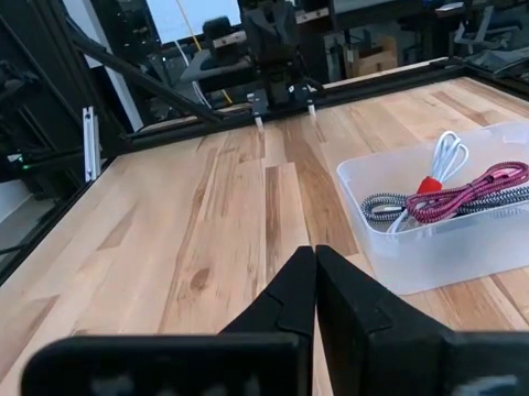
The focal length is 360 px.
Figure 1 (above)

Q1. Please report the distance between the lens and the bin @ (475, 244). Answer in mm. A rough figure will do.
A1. 242 millimeters

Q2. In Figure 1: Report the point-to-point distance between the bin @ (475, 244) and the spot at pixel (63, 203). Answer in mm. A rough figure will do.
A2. 595 millimeters

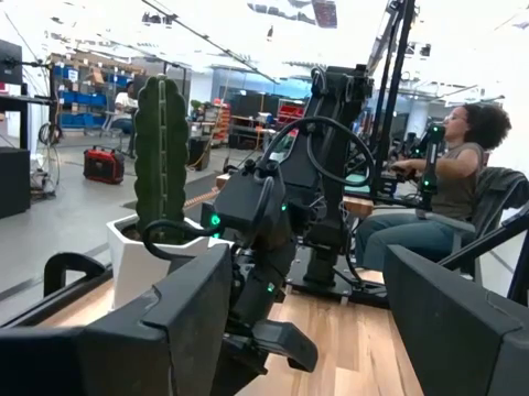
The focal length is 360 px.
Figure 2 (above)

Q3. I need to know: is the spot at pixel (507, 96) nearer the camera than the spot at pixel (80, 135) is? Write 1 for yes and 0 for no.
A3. 1

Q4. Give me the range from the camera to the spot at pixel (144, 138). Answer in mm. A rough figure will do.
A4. 494 millimeters

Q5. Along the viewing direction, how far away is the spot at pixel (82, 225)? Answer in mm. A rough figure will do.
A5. 3145 millimeters

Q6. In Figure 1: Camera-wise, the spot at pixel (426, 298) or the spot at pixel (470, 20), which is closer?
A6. the spot at pixel (426, 298)

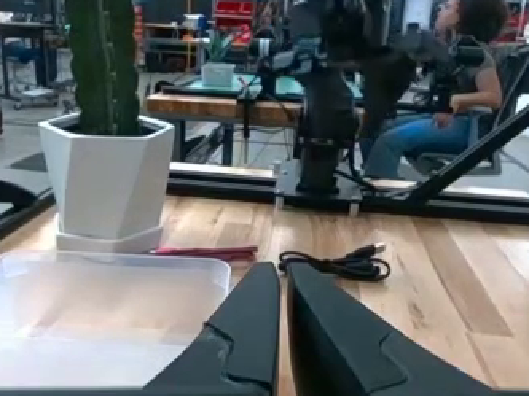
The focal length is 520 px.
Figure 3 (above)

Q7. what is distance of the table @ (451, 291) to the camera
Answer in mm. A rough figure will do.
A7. 543 millimeters

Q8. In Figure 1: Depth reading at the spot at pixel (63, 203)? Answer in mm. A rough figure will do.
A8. 597 millimeters

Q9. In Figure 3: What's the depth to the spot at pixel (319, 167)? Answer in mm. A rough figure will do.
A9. 762 millimeters

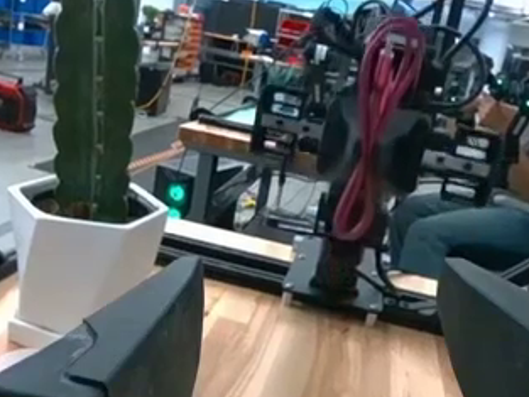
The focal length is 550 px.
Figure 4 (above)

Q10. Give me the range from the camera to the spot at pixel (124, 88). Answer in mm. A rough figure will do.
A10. 496 millimeters

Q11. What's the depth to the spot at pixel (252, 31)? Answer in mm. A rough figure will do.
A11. 4795 millimeters

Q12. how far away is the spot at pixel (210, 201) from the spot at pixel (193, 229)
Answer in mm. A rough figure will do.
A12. 1258 millimeters

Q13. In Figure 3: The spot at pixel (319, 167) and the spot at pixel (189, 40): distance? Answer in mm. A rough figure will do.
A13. 4248 millimeters

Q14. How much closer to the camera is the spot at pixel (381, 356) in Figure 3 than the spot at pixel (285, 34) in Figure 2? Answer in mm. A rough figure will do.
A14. 4953 millimeters

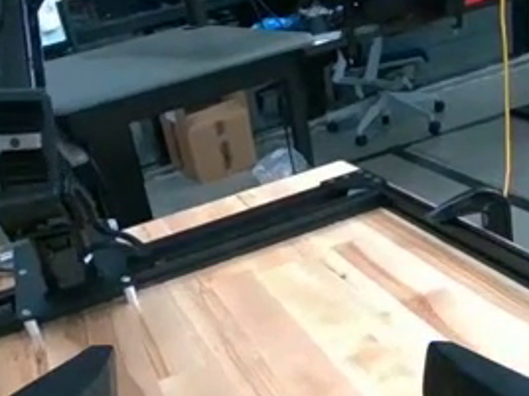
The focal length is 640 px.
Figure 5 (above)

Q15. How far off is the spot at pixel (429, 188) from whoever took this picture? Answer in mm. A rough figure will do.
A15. 2888 millimeters

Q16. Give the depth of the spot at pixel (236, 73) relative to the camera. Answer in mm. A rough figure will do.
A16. 1079 millimeters

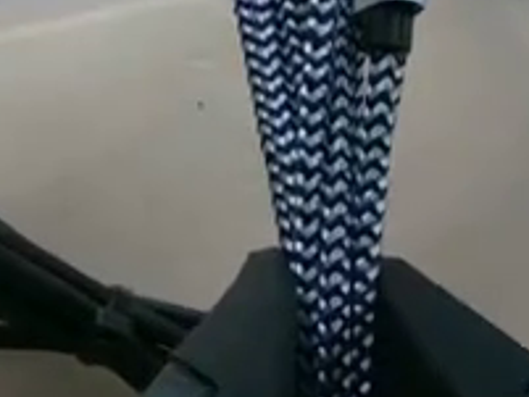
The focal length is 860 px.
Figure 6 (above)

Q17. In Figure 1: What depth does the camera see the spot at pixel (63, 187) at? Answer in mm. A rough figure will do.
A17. 753 millimeters

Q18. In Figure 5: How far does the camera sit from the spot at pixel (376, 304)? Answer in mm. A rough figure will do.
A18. 573 millimeters

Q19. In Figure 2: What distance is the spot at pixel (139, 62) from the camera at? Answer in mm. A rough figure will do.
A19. 5373 millimeters

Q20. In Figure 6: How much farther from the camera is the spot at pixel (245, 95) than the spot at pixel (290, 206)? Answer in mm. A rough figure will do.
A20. 100 millimeters

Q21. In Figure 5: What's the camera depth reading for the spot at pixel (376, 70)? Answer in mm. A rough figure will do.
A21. 3579 millimeters

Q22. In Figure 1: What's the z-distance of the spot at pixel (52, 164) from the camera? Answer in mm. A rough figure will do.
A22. 770 millimeters

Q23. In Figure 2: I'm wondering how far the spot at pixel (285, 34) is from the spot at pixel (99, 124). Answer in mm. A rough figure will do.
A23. 2978 millimeters

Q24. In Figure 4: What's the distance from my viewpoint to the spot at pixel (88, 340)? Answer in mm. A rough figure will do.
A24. 71 millimeters

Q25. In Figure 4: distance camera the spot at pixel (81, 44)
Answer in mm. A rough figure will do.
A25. 472 millimeters

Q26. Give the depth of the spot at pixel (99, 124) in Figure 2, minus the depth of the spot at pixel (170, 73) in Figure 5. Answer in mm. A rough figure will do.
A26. 4220 millimeters

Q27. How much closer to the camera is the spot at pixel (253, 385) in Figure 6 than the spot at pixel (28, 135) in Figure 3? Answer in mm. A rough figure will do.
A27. 4473 millimeters

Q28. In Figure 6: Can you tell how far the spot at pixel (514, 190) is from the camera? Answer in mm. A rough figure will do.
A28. 214 millimeters

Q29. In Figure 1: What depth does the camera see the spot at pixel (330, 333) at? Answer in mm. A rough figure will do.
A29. 80 millimeters

